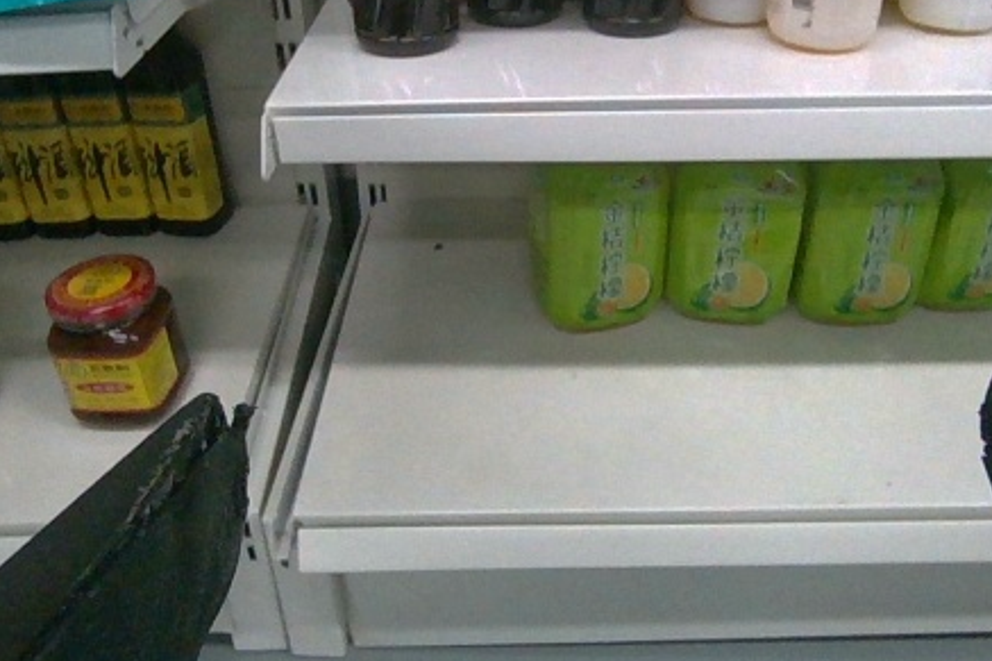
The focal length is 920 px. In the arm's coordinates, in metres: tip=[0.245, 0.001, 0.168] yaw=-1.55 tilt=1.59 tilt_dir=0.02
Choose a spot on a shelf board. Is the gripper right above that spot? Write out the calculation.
Shelf board: at (339, 107)
Going straight down, the gripper lands: below the image
Error right in the image ≈ -0.107 m
Error up in the image ≈ 0.389 m
Image right, in the arm's axes = (cos(yaw), sin(yaw)) = (cos(-1.55), sin(-1.55)) = (0.021, -1.000)
Image up, in the arm's axes = (-sin(yaw), cos(yaw)) = (1.000, 0.021)
Move = error right × image right + error up × image up = -0.107 × (0.021, -1.000) + 0.389 × (1.000, 0.021) = (0.387, 0.115) m
Goal = tip + move = (0.245, 0.001) + (0.387, 0.115) = (0.632, 0.116) m
Distance to move = √(0.387² + 0.115²) = 0.404 m
Lined up (within 0.02 m)? 0.404 ≥ 0.02, so no
